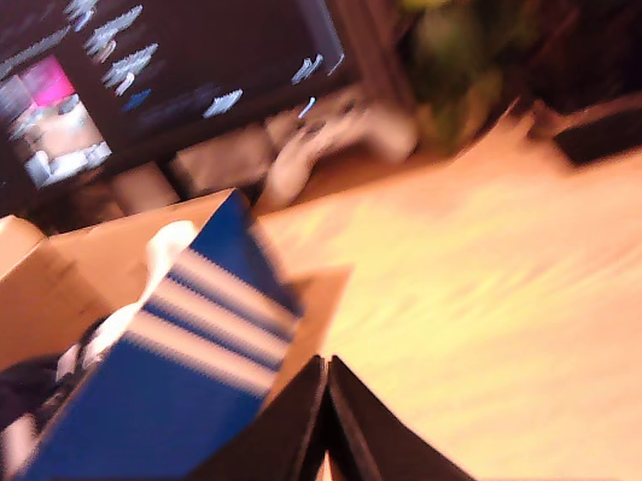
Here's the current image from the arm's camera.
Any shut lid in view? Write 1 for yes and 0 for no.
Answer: 0
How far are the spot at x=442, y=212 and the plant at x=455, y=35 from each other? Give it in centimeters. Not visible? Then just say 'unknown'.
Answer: 13.1 cm.
